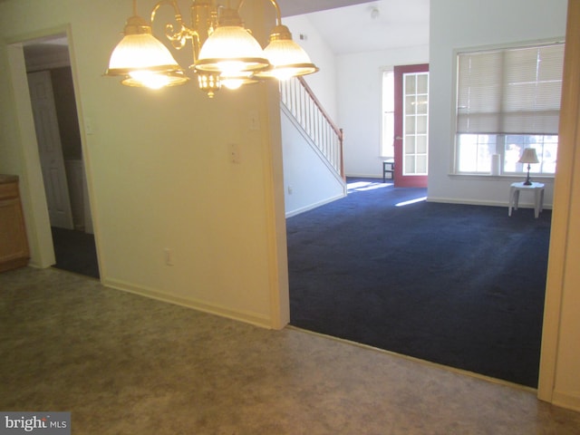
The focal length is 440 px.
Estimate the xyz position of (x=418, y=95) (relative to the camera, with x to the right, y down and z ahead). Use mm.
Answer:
(2374, -2257, 8211)

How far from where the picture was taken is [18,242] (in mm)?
4379

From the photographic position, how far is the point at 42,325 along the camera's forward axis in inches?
125

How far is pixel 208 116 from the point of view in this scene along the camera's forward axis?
2926 millimetres

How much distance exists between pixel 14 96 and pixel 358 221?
4058 mm

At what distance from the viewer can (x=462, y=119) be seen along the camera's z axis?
6.52 m

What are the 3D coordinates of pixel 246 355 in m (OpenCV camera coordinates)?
(-0.26, 0.82, 2.65)

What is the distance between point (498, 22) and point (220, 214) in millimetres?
5081

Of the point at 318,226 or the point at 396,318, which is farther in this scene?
the point at 318,226

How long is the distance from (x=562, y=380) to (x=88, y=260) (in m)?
4.24

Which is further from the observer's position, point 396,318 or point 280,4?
point 280,4

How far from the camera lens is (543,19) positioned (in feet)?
18.6

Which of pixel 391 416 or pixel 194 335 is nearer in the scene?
pixel 391 416

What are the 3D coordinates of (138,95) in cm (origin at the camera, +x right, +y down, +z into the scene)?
(-111, -89, 323)

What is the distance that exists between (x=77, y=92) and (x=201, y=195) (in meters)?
1.50

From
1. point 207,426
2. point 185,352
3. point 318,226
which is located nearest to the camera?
point 207,426

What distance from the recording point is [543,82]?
588 cm

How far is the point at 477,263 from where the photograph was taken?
407 centimetres

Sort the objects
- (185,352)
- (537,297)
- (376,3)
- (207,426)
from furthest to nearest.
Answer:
1. (376,3)
2. (537,297)
3. (185,352)
4. (207,426)

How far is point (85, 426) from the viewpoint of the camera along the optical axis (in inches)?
82.2

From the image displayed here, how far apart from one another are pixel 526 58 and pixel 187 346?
18.8ft

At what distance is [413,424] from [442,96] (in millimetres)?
5553

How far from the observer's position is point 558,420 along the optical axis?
1.99 m
